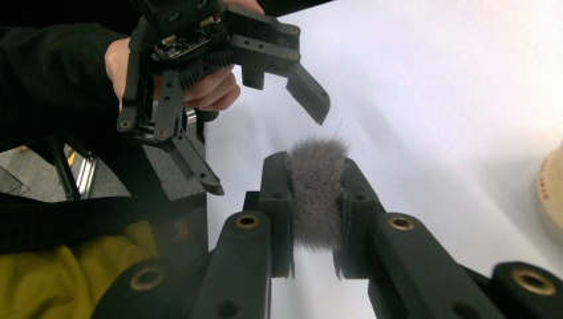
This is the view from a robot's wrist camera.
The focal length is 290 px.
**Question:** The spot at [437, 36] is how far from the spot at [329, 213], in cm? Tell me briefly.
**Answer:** The distance separating the spot at [329, 213] and the spot at [437, 36] is roughly 39.0 cm.

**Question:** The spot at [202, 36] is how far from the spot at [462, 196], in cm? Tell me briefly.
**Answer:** The distance separating the spot at [462, 196] and the spot at [202, 36] is roughly 24.3 cm.

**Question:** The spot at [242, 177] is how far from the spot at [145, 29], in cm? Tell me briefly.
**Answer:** The distance separating the spot at [145, 29] and the spot at [242, 177] is roughly 16.5 cm.

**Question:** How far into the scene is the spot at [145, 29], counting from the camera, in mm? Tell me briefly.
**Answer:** The depth of the spot at [145, 29] is 195 mm.

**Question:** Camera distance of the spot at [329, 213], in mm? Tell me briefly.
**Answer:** The estimated depth of the spot at [329, 213] from the camera is 83 mm.

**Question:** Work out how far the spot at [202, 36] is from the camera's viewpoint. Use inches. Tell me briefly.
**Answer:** Seen from the camera, the spot at [202, 36] lies at a depth of 7.7 in.

